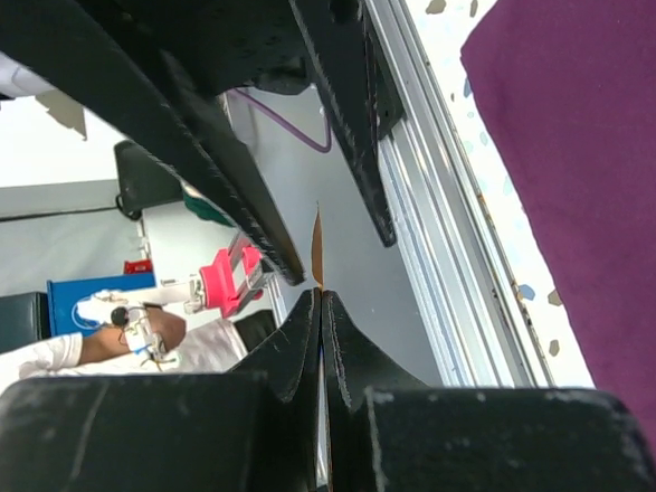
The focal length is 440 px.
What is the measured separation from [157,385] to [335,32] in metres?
0.10

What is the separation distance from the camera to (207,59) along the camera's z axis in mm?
144

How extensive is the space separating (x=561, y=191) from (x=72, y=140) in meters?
2.52

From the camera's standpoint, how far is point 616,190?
25.1 centimetres

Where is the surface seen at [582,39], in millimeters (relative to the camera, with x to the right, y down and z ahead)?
(150, -121, 256)

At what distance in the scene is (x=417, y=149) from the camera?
416mm

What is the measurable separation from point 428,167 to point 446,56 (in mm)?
94

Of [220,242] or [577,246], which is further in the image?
[220,242]

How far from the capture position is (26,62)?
0.304 ft

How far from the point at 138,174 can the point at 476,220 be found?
2269 millimetres

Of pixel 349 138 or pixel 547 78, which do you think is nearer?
pixel 349 138

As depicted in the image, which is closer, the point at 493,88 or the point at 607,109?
the point at 607,109

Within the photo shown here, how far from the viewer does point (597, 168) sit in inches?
10.23

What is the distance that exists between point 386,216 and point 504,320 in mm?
251

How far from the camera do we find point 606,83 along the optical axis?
0.25 meters

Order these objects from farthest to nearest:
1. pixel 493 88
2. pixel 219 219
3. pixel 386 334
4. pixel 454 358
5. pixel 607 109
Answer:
1. pixel 219 219
2. pixel 386 334
3. pixel 454 358
4. pixel 493 88
5. pixel 607 109

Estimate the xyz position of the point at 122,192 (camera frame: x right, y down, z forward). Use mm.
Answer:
(-1087, -281, 2307)

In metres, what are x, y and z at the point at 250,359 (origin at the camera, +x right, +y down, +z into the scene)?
(-0.015, 0.022, 0.087)

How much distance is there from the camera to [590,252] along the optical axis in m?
0.27

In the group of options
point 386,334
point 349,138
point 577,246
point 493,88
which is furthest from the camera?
point 386,334

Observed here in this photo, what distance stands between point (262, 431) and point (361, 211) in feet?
1.61

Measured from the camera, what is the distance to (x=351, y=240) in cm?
55.9

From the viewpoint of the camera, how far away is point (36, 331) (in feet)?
5.92
